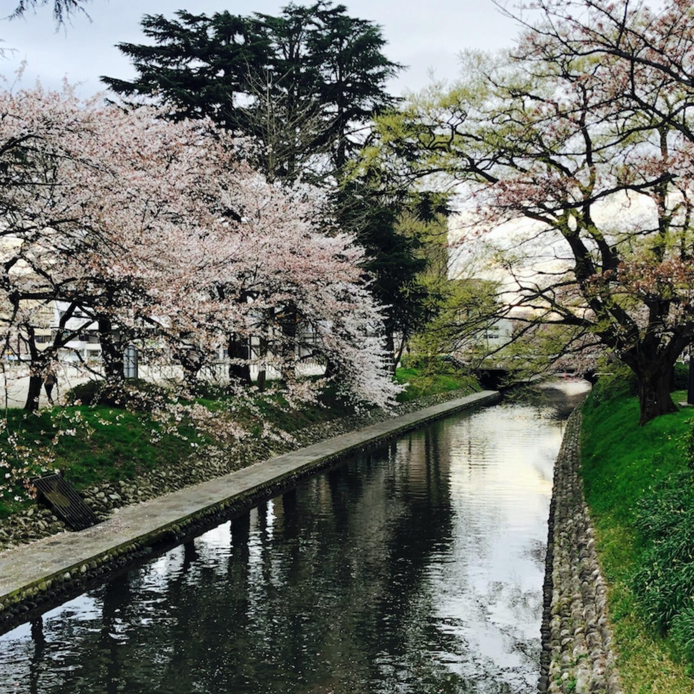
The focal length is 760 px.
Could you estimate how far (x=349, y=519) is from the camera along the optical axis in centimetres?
1788

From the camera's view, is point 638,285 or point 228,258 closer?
point 638,285

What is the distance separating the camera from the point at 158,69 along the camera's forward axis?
31.1 meters

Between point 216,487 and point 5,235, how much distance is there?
8.04 m

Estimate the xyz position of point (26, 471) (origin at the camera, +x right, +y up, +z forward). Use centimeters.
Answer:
(-613, -239, 1456)

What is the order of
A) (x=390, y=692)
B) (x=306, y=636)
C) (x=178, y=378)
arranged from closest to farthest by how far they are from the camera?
(x=390, y=692) → (x=306, y=636) → (x=178, y=378)

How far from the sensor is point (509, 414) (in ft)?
153

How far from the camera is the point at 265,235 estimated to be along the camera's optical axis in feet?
83.9

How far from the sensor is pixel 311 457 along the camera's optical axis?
80.8ft

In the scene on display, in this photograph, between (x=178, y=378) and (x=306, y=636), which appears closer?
(x=306, y=636)

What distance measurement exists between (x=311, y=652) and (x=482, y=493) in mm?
12080

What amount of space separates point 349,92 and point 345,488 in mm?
19773

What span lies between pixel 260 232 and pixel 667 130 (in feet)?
44.3

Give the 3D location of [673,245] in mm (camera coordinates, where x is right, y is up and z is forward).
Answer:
(6380, 1974, 14892)

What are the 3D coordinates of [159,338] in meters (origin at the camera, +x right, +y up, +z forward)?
(-3.99, 0.18, 16.19)

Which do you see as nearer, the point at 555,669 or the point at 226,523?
the point at 555,669

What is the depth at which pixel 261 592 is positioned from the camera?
488 inches

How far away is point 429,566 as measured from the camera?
14.0 metres

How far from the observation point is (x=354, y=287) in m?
29.0

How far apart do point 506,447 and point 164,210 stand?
56.1ft

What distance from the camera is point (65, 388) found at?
2367 centimetres

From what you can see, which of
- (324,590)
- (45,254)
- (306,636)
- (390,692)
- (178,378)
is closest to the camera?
(390,692)

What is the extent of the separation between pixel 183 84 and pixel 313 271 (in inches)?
421
